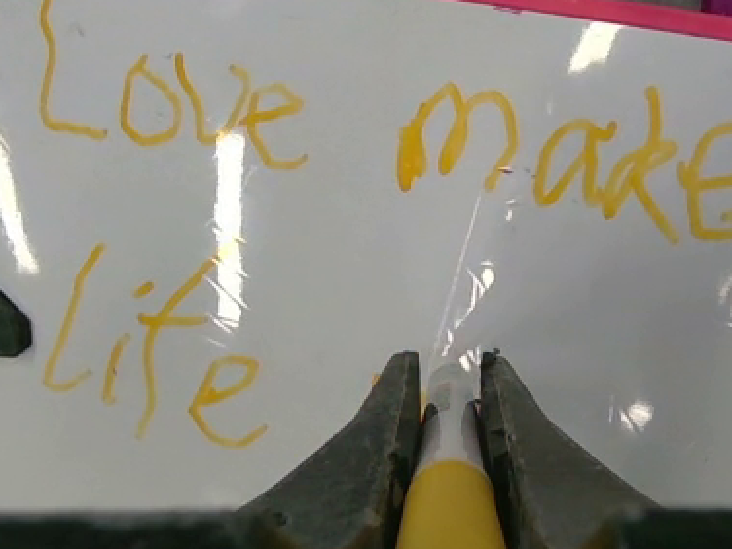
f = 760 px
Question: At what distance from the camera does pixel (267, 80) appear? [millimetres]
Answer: 220 millimetres.

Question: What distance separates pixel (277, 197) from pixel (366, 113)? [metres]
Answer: 0.037 metres.

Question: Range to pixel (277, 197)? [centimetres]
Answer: 22.6 centimetres.

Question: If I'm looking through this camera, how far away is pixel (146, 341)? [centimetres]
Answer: 25.0 centimetres.

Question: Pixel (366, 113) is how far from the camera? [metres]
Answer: 0.213 metres.

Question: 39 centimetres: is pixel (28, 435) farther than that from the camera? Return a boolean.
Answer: False

